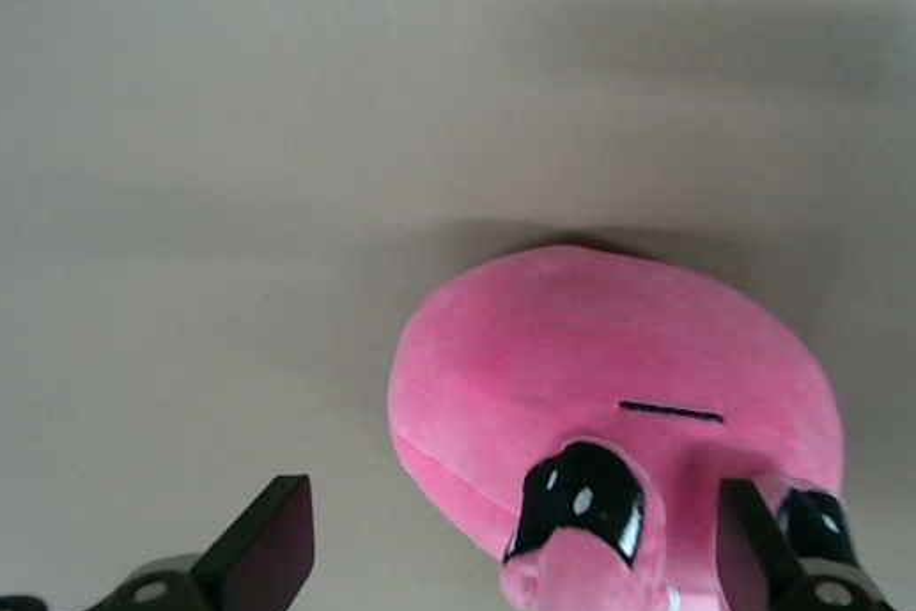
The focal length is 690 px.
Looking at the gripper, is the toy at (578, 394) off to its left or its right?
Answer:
Right, that's it.
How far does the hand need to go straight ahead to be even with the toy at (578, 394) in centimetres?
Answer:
Approx. 5.5 cm.
